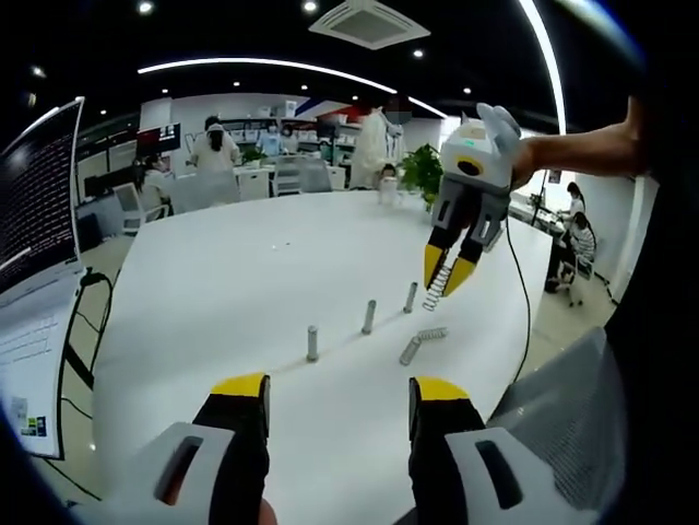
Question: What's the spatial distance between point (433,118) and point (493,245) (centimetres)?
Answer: 681.6 cm

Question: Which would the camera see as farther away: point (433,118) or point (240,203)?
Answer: point (433,118)

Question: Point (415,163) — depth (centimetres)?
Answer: 83.1 cm

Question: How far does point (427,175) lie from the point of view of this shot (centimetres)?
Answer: 81.1 cm

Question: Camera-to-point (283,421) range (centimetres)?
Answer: 21.1 cm

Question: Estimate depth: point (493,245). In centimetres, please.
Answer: 20.4 cm

